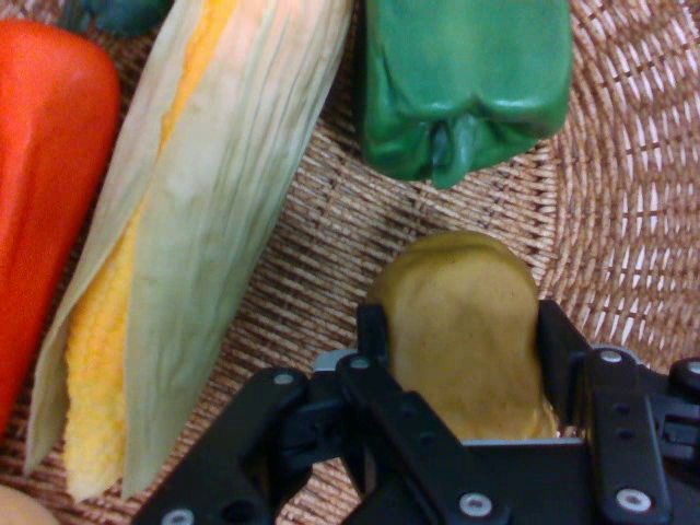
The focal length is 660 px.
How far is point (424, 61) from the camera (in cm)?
18.9
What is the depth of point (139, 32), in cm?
21.4
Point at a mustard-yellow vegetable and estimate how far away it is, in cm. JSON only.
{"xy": [465, 327], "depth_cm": 18.9}
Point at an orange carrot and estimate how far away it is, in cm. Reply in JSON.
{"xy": [44, 165], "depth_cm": 19.0}
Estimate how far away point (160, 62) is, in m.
0.19
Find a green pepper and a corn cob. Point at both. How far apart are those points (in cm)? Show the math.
Green pepper: at (465, 78), depth: about 18.8 cm
Corn cob: at (186, 219), depth: about 18.8 cm
Difference across the image: about 8.9 cm
Depth difference = 18.8 - 18.8 = 0.0 cm
Distance = sqrt(difference across the image^2 + depth difference^2) = sqrt(8.9^2 + 0.0^2) = 8.9 cm
